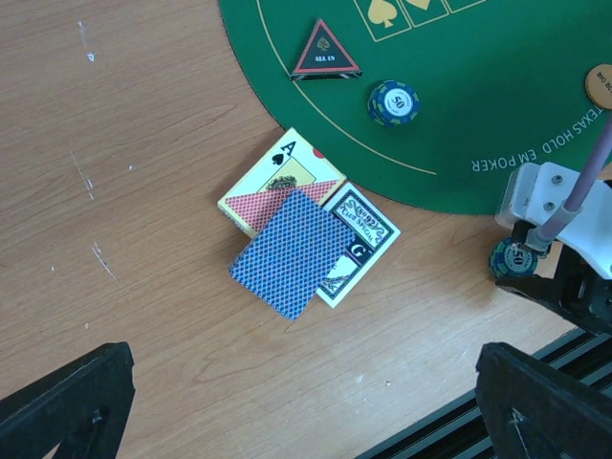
Nudging the blue disc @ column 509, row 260 so it sits further from the image's vertical centre line means moving it which way, right or left? Right.
Moving the blue disc away from the photo's centre by pushing: which side is the pusher on, left or right? Left.
